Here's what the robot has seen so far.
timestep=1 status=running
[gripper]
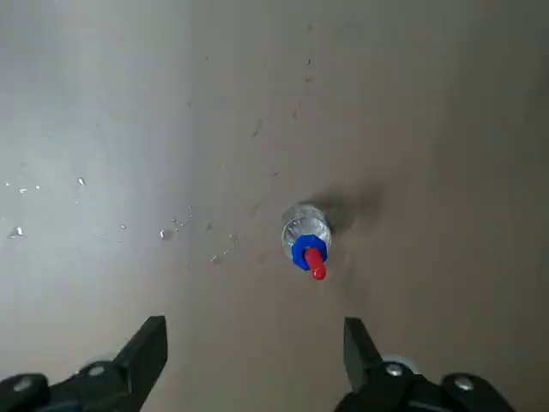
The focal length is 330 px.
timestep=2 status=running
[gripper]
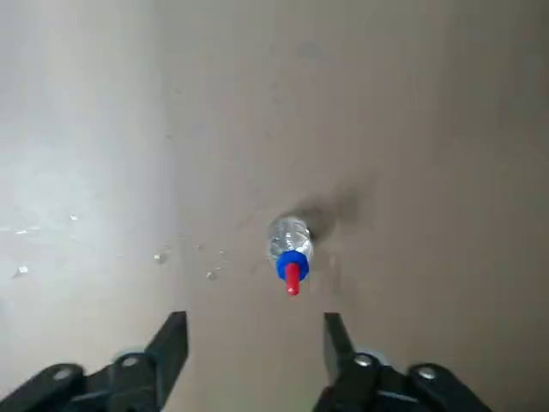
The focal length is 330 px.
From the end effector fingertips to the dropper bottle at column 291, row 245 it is twenty-two centimetres.
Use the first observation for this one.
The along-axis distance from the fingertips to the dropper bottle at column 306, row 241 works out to seventeen centimetres.
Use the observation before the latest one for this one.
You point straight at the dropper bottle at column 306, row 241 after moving four centimetres to the right and zero centimetres up.
